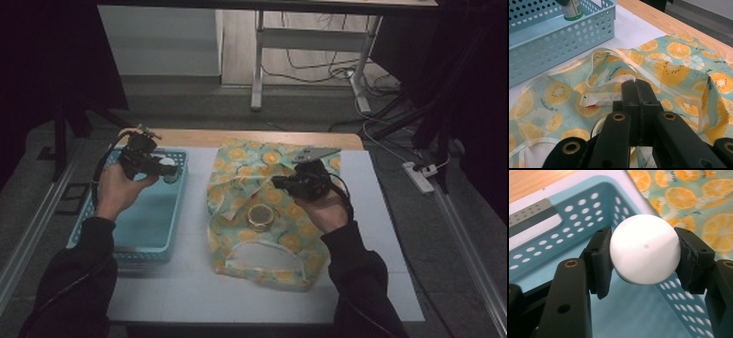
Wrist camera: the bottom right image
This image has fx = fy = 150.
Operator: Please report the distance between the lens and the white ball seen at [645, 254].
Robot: Around 0.078 m
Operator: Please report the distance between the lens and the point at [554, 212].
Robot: Around 0.152 m
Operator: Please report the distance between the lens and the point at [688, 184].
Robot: Around 0.250 m
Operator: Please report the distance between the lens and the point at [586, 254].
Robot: Around 0.080 m
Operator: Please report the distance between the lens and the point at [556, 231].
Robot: Around 0.177 m
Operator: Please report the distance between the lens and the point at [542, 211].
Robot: Around 0.142 m
